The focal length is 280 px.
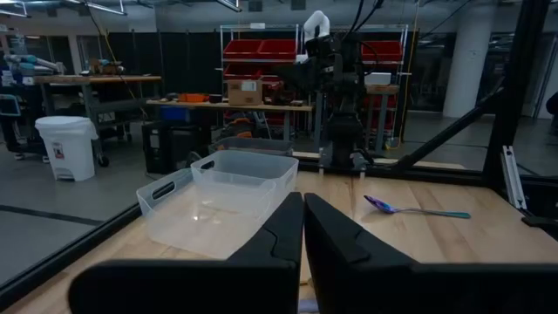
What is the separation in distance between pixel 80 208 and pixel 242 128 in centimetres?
157.4

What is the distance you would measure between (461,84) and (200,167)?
18.046 feet

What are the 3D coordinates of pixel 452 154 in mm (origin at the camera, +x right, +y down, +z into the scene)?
(2222, -61, 3618)

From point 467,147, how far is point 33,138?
5.537 meters

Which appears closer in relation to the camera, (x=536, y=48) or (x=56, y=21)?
(x=536, y=48)

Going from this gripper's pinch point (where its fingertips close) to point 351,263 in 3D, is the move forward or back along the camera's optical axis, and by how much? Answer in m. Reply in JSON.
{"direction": "back", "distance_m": 0.051}

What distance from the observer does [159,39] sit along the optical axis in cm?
450.6

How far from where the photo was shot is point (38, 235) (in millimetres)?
1877

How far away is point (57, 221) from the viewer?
204.4 centimetres

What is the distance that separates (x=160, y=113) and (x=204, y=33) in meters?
1.900

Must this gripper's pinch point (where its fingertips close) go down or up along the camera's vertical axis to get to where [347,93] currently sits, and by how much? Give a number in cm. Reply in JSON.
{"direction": "up", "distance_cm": 17.3}

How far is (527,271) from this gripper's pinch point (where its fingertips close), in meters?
0.077

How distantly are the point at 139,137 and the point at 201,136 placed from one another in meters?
1.810

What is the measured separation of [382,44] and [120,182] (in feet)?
11.245

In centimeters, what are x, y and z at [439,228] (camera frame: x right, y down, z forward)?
(28.6, 12.5, 50.4)

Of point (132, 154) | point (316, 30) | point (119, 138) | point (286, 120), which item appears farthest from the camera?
point (119, 138)

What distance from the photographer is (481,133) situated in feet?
15.290

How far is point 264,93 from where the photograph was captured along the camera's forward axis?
298.5 centimetres

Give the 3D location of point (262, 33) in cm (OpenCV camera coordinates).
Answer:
(-26.8, -188.0, 420.2)

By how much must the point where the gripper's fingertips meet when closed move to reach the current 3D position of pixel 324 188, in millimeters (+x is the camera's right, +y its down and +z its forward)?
(94, 50, 561)

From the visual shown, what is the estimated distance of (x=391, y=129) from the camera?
11.598 feet

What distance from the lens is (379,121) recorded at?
10.179 ft

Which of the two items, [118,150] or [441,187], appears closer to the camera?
[441,187]

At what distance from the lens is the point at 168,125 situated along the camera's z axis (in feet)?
9.854

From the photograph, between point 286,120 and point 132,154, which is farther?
point 132,154

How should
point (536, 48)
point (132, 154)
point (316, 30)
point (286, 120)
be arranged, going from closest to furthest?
point (536, 48) < point (316, 30) < point (286, 120) < point (132, 154)

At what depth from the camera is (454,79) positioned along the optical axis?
4.827m
